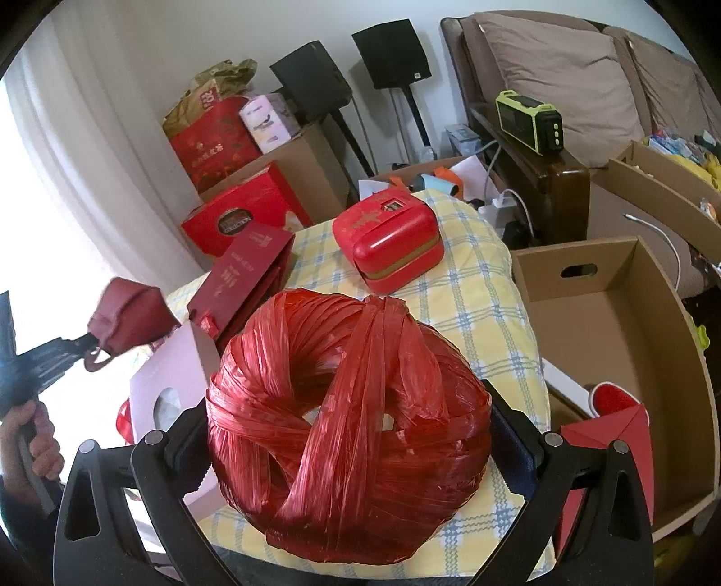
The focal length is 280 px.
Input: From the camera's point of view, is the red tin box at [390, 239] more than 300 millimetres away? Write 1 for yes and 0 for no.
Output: 0
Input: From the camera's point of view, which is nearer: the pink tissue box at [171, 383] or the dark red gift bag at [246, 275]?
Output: pink tissue box
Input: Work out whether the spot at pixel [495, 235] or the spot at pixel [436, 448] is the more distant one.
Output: spot at pixel [495, 235]
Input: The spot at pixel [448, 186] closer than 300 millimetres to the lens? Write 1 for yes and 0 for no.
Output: 0
